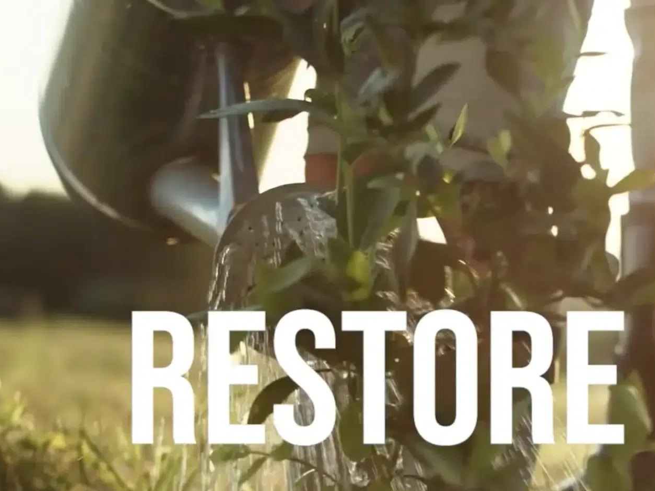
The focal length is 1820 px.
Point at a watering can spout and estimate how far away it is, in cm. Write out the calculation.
Position in the image: (198, 181)
Endpoints: (193, 235), (231, 47)
Apparent size = √((231 − 193)² + (235 − 47)²) = 192 px
True size ≈ 15.8 cm
Depth = focal length × true size ÷ apparent size = 1820 × 15.8 ÷ 192 = 149.8 cm
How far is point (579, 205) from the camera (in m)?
1.005
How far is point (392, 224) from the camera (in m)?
1.015
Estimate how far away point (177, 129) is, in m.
1.609
